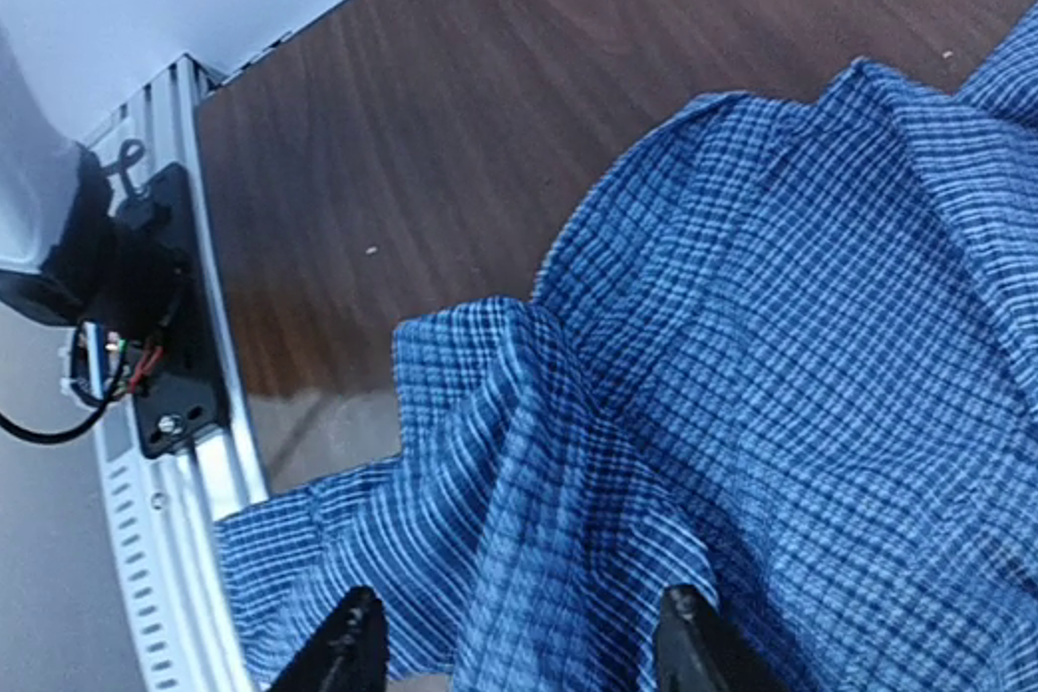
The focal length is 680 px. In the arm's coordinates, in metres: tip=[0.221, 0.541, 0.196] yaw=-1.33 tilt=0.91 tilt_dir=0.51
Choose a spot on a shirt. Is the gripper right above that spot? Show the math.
Shirt: at (860, 446)
Spot straight below the gripper: (655, 588)
Offset right in the image ≈ 0.075 m
Offset up in the image ≈ 0.040 m
Image right, in the arm's axes = (cos(yaw), sin(yaw)) = (cos(-1.33), sin(-1.33)) = (0.238, -0.971)
Image up, in the arm's axes = (-sin(yaw), cos(yaw)) = (0.971, 0.238)
Move = offset right × image right + offset up × image up = 0.075 × (0.238, -0.971) + 0.040 × (0.971, 0.238) = (0.057, -0.063) m
Goal = tip + move = (0.221, 0.541) + (0.057, -0.063) = (0.278, 0.478) m
Distance to move = √(0.057² + (-0.063)²) = 0.085 m
Lined up (within 0.02 m)? 0.085 ≥ 0.02, so no
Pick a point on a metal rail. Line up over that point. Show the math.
Metal rail: at (164, 585)
Spot straight below the gripper: (655, 588)
Offset right in the image ≈ -0.274 m
Offset up in the image ≈ -0.014 m
Image right, in the arm's axes = (cos(yaw), sin(yaw)) = (cos(-1.33), sin(-1.33)) = (0.238, -0.971)
Image up, in the arm's axes = (-sin(yaw), cos(yaw)) = (0.971, 0.238)
Move = offset right × image right + offset up × image up = -0.274 × (0.238, -0.971) + (-0.014) × (0.971, 0.238) = (-0.079, 0.263) m
Goal = tip + move = (0.221, 0.541) + (-0.079, 0.263) = (0.142, 0.804) m
Distance to move = √((-0.079)² + 0.263²) = 0.275 m
Lined up before moving (within 0.02 m)? 0.275 ≥ 0.02, so no
